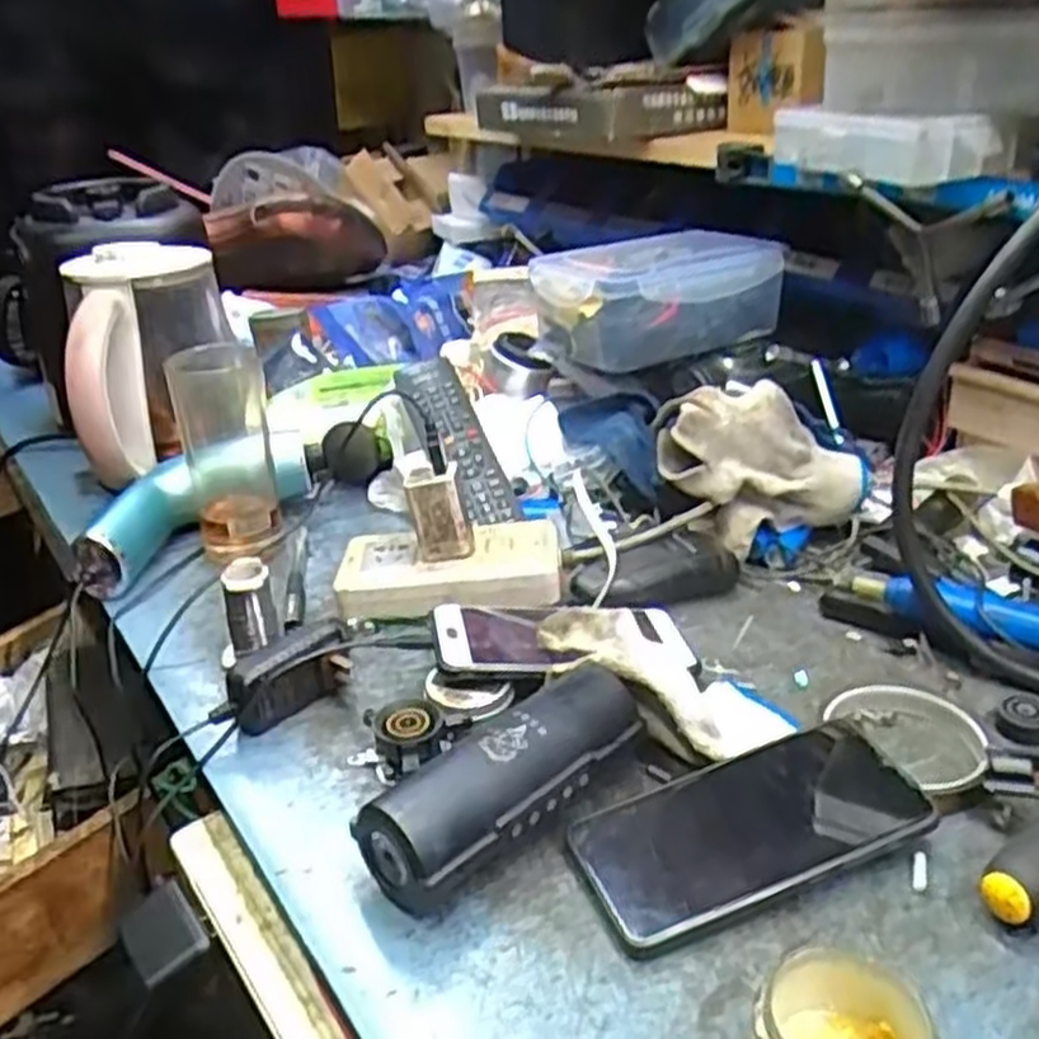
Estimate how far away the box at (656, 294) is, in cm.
83.1
